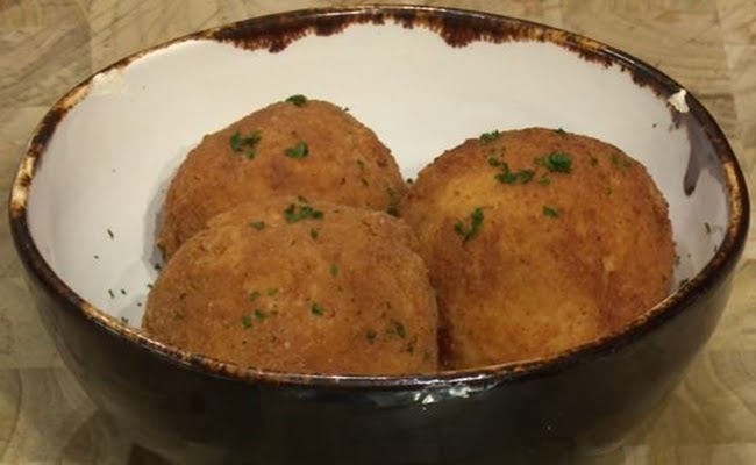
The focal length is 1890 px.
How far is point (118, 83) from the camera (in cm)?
46.4
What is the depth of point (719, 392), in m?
0.466
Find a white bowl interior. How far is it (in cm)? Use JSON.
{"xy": [354, 76], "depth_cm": 49.0}
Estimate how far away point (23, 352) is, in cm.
48.5
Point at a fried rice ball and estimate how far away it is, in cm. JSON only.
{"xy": [299, 291], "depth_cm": 38.4}
